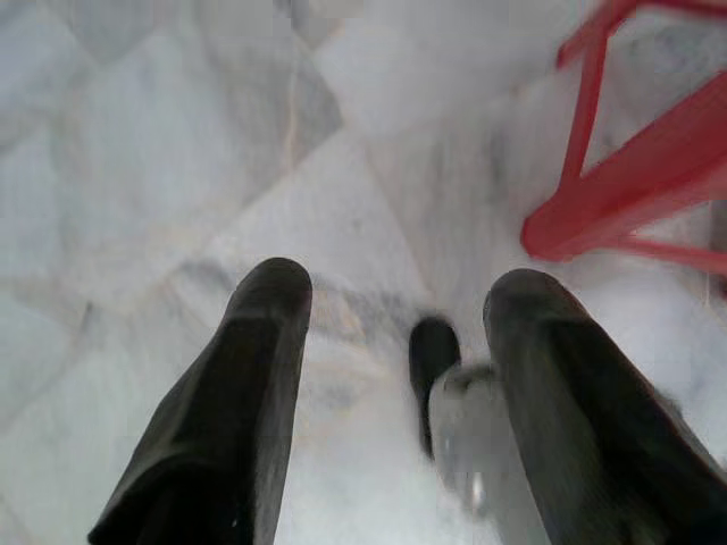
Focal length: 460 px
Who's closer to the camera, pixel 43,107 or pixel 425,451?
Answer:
Pixel 425,451.
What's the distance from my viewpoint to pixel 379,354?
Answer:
659 millimeters.
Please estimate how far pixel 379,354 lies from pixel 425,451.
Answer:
147 millimeters.
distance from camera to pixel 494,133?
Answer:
682 millimeters.
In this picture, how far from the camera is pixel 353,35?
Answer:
715 millimeters.
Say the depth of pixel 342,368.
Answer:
660 millimeters.
